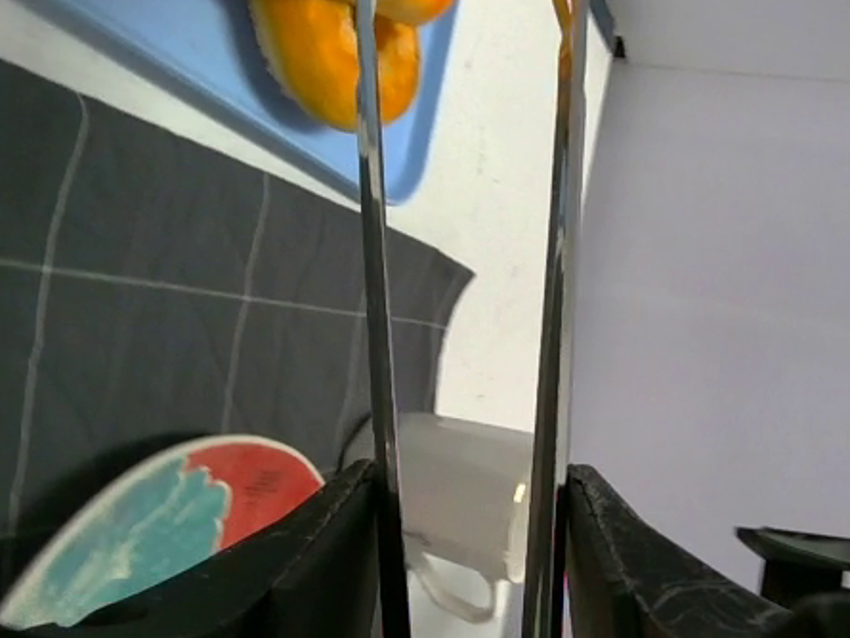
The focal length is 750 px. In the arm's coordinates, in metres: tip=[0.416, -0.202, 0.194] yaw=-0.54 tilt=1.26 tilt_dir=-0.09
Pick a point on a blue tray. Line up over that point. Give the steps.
Blue tray: at (159, 0)
Spot straight below the gripper: left of the image
Gap right in the image ≈ 0.112 m
Gap up in the image ≈ 0.090 m
Image right, in the arm's axes = (cos(yaw), sin(yaw)) = (cos(-0.54), sin(-0.54)) = (0.858, -0.514)
Image up, in the arm's axes = (-sin(yaw), cos(yaw)) = (0.514, 0.858)
Move = gap right × image right + gap up × image up = 0.112 × (0.858, -0.514) + 0.090 × (0.514, 0.858) = (0.142, 0.020) m
Goal = tip + move = (0.416, -0.202) + (0.142, 0.020) = (0.558, -0.182) m
Distance to move = √(0.142² + 0.020²) = 0.143 m
Already lined up (within 0.02 m)? 0.143 ≥ 0.02, so no
